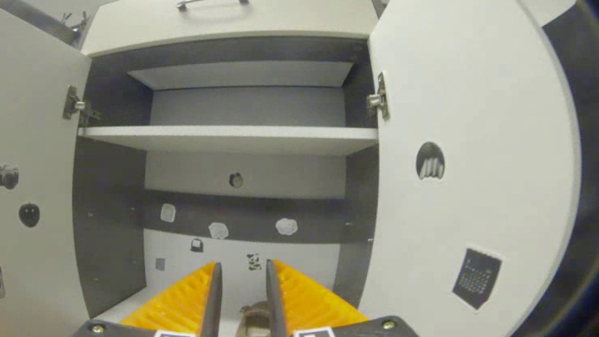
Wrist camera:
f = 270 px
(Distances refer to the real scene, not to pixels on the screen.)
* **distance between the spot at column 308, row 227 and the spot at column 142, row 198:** 424 millimetres
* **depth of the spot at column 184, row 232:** 589 millimetres
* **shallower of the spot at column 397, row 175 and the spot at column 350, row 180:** the spot at column 397, row 175
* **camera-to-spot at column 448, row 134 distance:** 176 millimetres
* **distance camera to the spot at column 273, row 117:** 594 millimetres
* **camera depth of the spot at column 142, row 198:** 561 millimetres
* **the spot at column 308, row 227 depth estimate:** 616 millimetres
